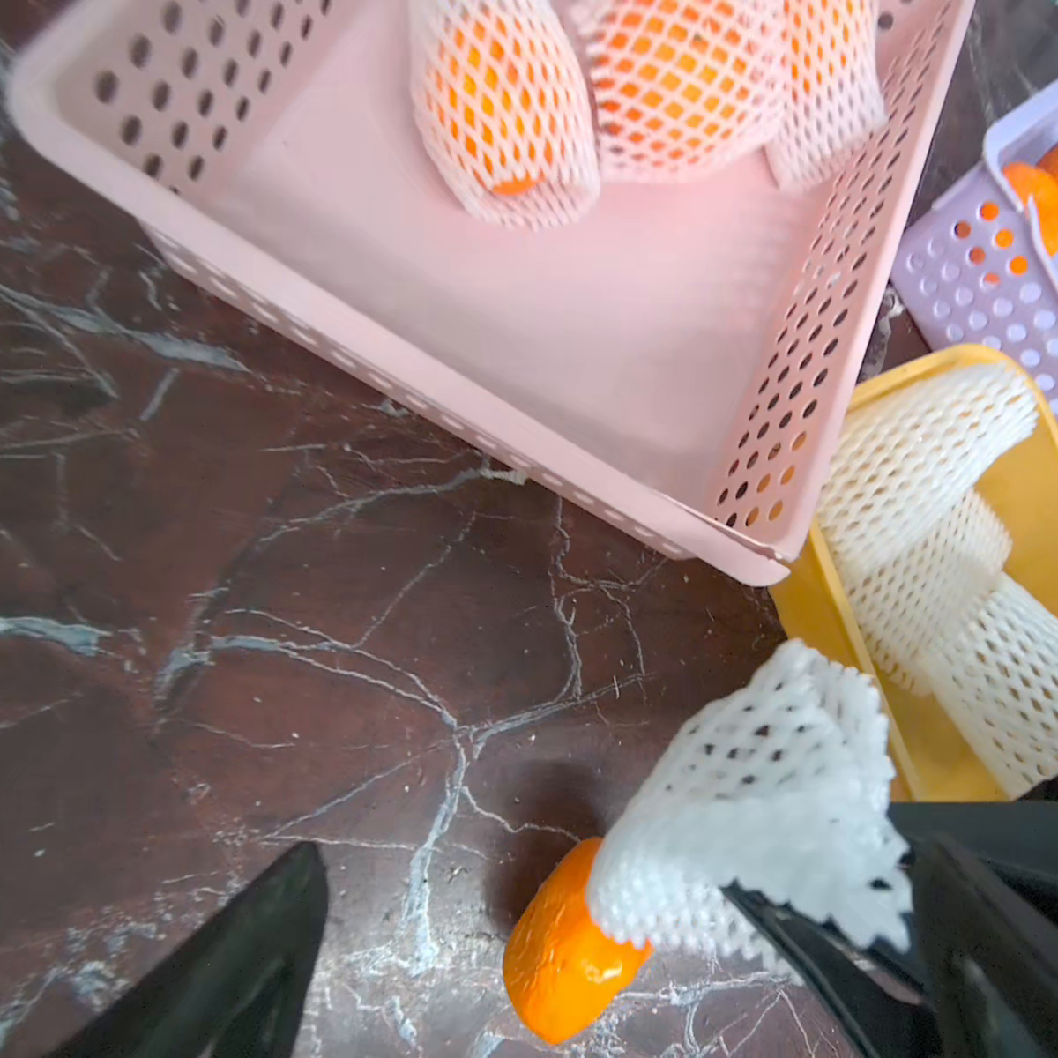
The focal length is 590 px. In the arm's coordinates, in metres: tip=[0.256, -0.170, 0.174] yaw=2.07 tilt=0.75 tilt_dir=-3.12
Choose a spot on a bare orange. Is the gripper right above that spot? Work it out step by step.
Bare orange: at (565, 959)
Where the gripper would land: (463, 733)
Offset right in the picture ≈ 0.026 m
Offset up in the picture ≈ -0.061 m
Picture right, in the arm's axes = (cos(yaw), sin(yaw)) = (cos(2.07), sin(2.07)) = (-0.479, 0.878)
Picture up, in the arm's axes = (-sin(yaw), cos(yaw)) = (-0.878, -0.479)
Move = offset right × picture right + offset up × picture up = 0.026 × (-0.479, 0.878) + (-0.061) × (-0.878, -0.479) = (0.041, 0.052) m
Target = tip + move = (0.256, -0.170) + (0.041, 0.052) = (0.297, -0.118) m
Length of the move = √(0.041² + 0.052²) = 0.066 m
Lined up (within 0.02 m)? 0.066 ≥ 0.02, so no
